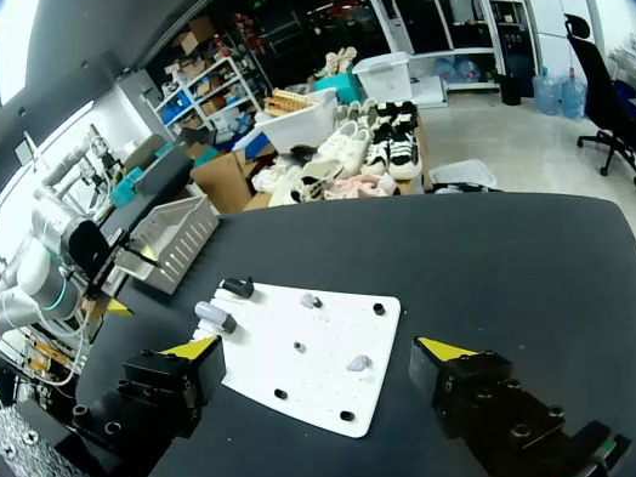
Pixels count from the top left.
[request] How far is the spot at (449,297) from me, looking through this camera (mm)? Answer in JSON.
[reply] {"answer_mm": 254}
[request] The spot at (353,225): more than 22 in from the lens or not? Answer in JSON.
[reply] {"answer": false}
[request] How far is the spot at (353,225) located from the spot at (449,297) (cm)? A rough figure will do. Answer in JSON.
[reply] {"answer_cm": 19}
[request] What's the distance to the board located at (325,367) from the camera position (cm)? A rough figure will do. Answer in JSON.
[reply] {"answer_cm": 25}
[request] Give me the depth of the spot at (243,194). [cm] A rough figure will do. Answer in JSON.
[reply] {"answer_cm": 164}
